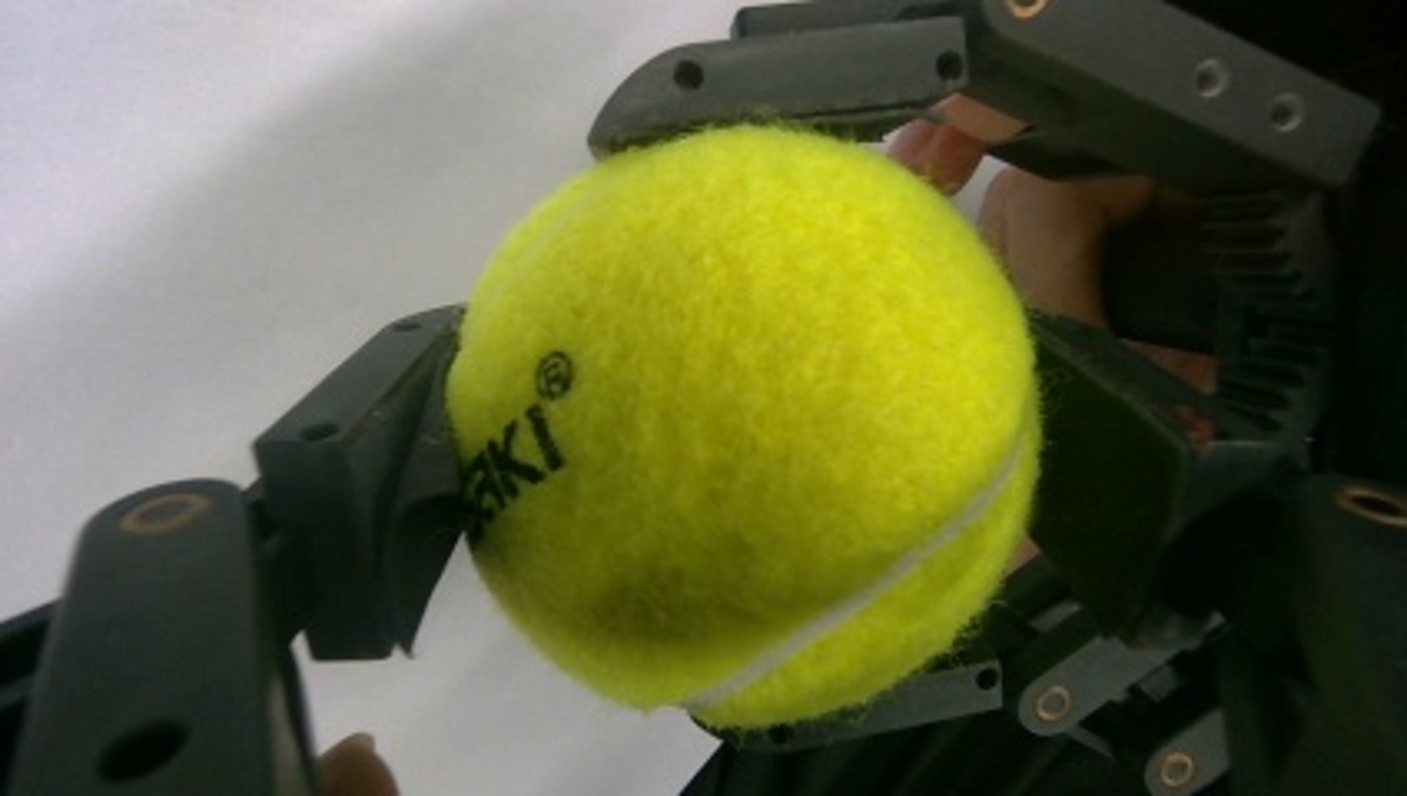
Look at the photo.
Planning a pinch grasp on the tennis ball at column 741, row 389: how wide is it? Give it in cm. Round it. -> 5 cm
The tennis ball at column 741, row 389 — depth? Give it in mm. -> 55 mm
